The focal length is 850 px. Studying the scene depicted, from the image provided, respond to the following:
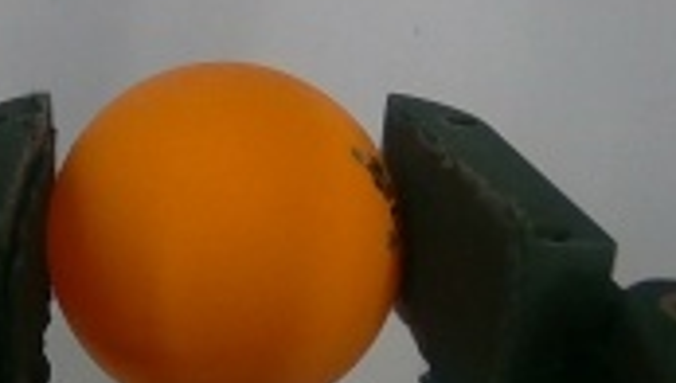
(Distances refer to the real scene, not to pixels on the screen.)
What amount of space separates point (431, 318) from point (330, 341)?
0.011m

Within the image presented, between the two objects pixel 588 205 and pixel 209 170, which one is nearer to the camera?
pixel 209 170

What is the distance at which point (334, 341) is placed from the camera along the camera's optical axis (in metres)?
0.079

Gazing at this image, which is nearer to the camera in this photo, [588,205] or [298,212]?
[298,212]

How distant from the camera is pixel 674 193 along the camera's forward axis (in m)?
0.283

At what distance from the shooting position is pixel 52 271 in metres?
0.080

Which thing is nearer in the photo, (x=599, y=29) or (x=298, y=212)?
(x=298, y=212)

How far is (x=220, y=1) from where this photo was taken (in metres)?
0.289

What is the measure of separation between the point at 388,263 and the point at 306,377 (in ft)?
0.044

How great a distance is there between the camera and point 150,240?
0.074 metres

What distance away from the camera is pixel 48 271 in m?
0.080

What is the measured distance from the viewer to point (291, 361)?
7.8 centimetres

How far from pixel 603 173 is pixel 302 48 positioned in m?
0.100

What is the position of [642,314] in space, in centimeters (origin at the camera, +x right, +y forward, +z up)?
(2.1, 6.9, -0.9)

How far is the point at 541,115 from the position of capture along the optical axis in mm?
285

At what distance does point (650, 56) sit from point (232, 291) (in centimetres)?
24.0

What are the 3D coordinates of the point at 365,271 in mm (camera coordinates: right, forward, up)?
(2, 80, -7)

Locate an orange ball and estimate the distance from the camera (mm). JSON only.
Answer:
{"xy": [224, 240], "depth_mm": 74}
